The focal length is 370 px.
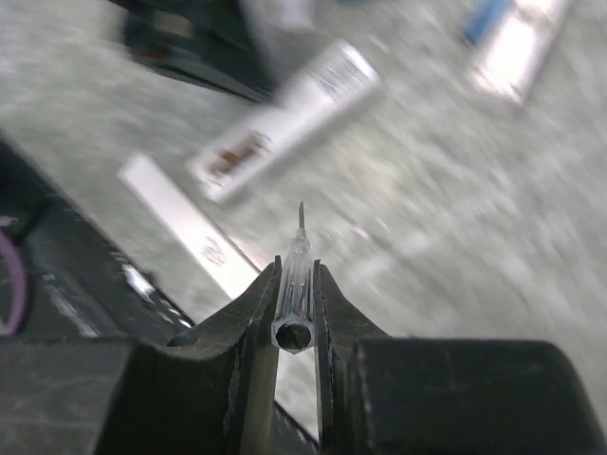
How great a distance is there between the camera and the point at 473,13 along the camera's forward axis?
0.266 m

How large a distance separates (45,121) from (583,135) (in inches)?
17.51

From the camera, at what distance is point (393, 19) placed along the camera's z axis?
280 mm

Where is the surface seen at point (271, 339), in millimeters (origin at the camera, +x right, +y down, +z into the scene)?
(-11, 32, 105)

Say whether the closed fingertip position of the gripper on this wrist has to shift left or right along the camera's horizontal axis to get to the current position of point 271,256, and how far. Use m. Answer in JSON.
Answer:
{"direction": "left", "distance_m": 0.024}

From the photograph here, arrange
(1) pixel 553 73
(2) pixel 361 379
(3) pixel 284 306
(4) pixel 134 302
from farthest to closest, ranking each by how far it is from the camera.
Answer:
(4) pixel 134 302, (1) pixel 553 73, (3) pixel 284 306, (2) pixel 361 379

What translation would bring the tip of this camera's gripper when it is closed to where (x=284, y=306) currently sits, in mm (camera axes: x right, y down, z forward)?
(-3, 6, -36)

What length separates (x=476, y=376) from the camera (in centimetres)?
3.2

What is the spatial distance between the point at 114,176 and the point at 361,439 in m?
0.344

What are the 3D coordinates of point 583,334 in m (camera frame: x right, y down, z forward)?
(0.167, 0.066, 0.225)

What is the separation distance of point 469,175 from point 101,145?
30.8 centimetres

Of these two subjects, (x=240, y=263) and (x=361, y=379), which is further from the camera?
(x=240, y=263)

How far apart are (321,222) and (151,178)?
0.492 ft

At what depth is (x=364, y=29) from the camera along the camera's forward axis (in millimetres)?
285

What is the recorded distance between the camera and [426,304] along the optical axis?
0.249 m

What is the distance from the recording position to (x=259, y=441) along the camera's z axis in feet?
0.281

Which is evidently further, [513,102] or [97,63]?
[97,63]

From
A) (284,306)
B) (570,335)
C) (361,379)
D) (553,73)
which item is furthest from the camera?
(553,73)

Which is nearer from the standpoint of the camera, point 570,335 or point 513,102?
point 570,335

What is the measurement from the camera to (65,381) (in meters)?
0.032

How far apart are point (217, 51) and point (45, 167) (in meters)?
0.232

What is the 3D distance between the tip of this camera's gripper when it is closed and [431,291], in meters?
0.135

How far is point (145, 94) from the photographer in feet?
1.070

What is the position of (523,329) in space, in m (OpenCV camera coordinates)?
(0.134, 0.066, 0.233)

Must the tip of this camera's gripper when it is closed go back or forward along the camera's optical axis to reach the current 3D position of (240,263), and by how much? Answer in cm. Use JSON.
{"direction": "forward", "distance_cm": 13.0}

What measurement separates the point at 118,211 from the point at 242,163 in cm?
12.8

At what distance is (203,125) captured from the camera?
0.308m
